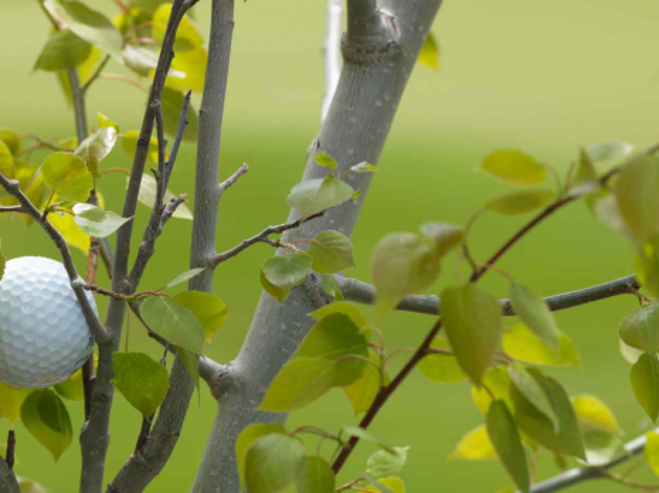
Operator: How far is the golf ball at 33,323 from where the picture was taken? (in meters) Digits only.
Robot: 0.430
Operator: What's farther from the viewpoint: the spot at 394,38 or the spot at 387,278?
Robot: spot at 394,38
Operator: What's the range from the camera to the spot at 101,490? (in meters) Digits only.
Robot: 0.470
